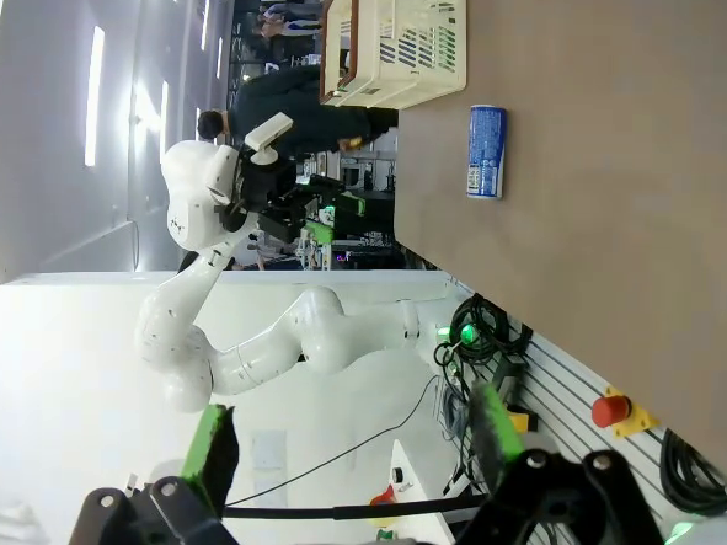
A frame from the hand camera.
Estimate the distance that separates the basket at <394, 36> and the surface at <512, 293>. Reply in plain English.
Measured point to point, the basket at <394, 36> and the surface at <512, 293> are 45.7 centimeters apart.
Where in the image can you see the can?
<486, 153>
